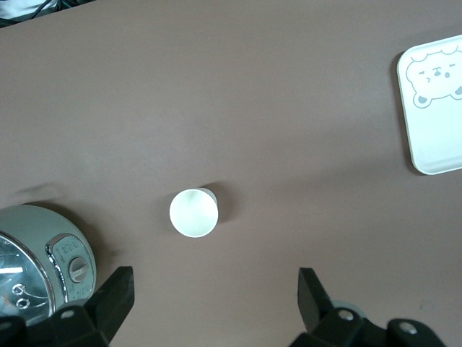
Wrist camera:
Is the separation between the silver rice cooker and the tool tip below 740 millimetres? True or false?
true

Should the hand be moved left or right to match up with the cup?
left

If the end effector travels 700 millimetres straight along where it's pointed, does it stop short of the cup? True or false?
false

